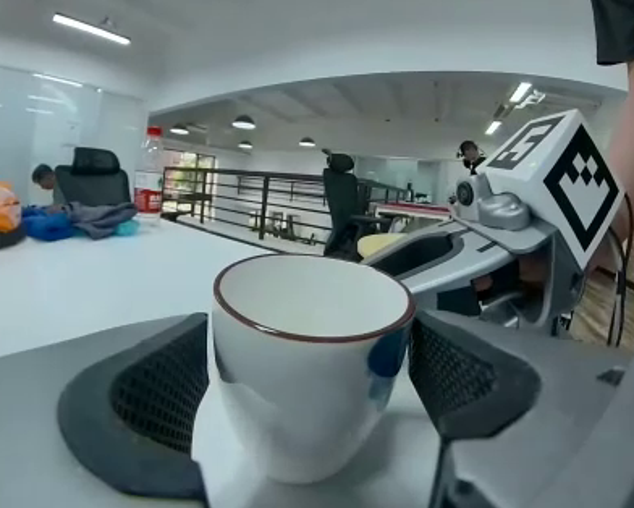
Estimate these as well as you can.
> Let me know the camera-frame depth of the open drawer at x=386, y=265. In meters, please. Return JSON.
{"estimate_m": null}
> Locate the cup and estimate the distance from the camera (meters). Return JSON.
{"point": [309, 358], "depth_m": 0.06}
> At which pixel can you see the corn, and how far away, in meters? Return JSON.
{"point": null, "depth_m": null}
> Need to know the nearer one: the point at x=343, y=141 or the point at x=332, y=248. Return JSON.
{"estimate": "point at x=332, y=248"}
